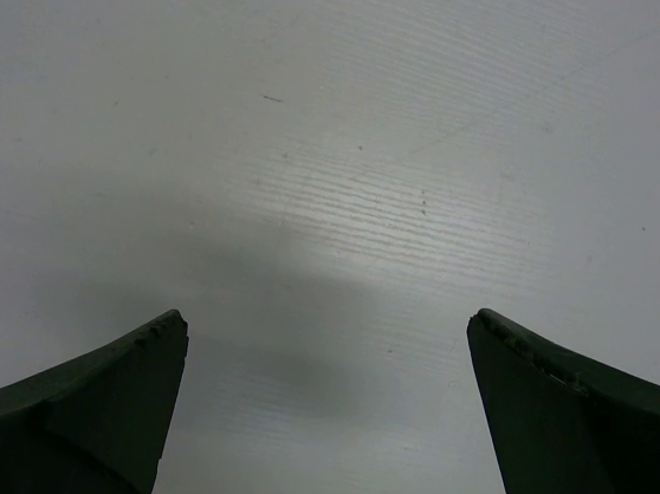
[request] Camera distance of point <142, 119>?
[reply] 9.1 in
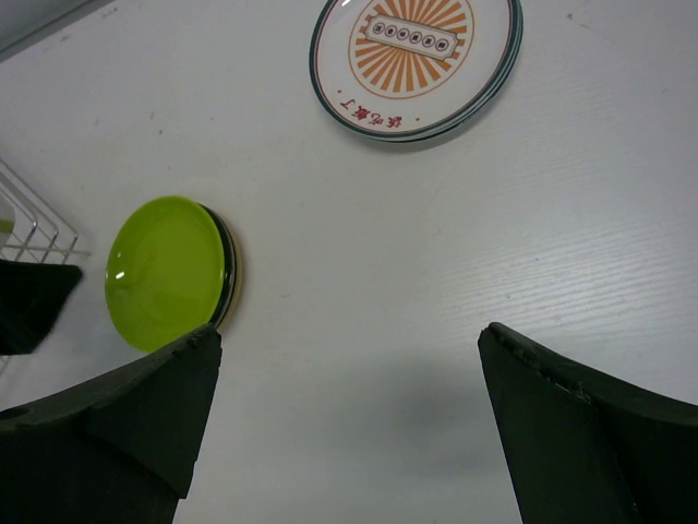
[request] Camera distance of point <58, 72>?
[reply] 22.1 in
